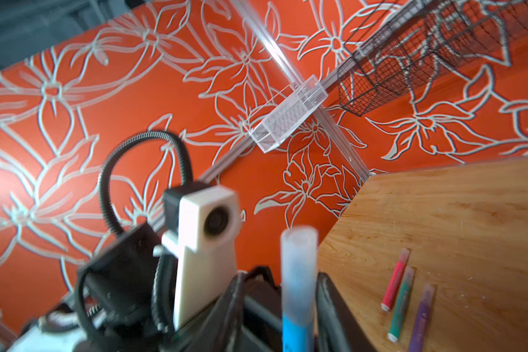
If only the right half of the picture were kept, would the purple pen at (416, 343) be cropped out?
no
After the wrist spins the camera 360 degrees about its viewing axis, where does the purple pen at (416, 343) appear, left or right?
right
